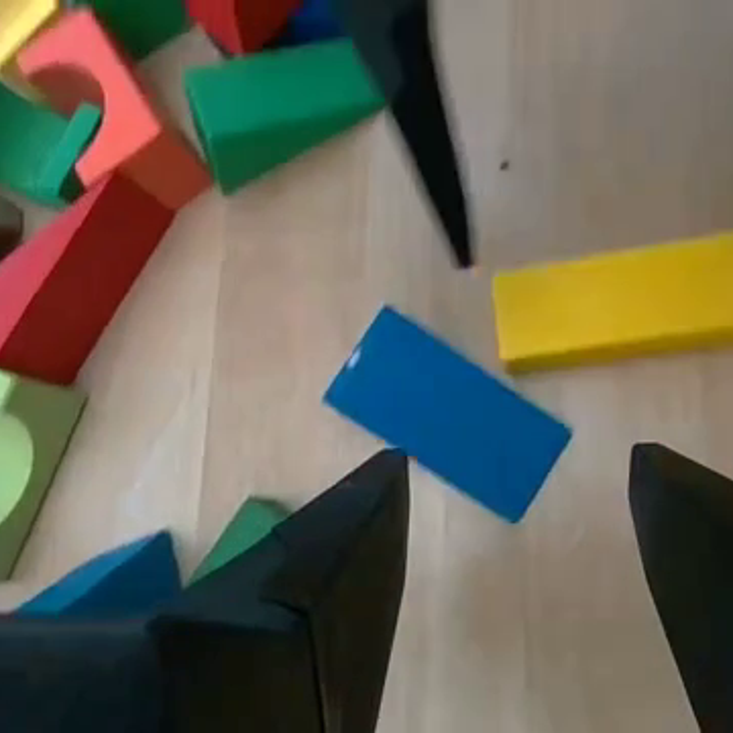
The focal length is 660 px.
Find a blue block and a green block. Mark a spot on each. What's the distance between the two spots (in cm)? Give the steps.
Blue block: pixel (412, 389), depth ≈ 16.9 cm
Green block: pixel (275, 100), depth ≈ 20.1 cm
Offset across the image ≈ 9.8 cm
Depth offset = 20.1 − 16.9 = 3.2 cm
Total distance = √(offset across the image² + depth offset²) = √(9.8² + 3.2²) = 10.3 cm
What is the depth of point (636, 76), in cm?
19.8
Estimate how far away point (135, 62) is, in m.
0.234
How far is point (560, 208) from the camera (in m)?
0.192
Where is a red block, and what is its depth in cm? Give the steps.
Pixel: (39, 306)
Opposite edges: (0, 366), (118, 175)
Span in the image = √((118 − 0)² + (366 − 175)²) = 225 px
Actual span ≈ 6.4 cm
Distance from the camera = focal length × actual span / span in the image = 660 × 6.4 / 225 = 18.8 cm
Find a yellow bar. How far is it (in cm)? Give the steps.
Pixel: (697, 294)
Opposite edges: (639, 249), (656, 350)
Span in the image = √((656 − 639)² + (350 − 249)²) = 102 px
Actual span ≈ 2.6 cm
Distance from the camera = focal length × actual span / span in the image = 660 × 2.6 / 102 = 16.8 cm
